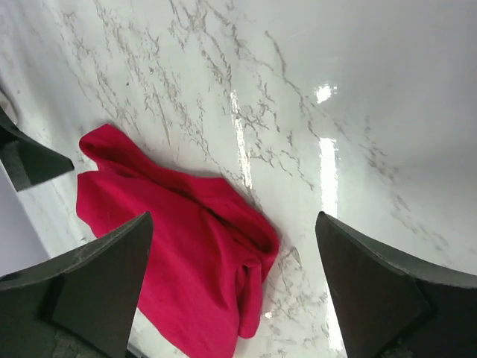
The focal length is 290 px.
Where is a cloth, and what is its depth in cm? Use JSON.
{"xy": [214, 249], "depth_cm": 22.0}
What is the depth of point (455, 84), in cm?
12.3
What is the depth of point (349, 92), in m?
0.150
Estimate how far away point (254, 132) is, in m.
0.195
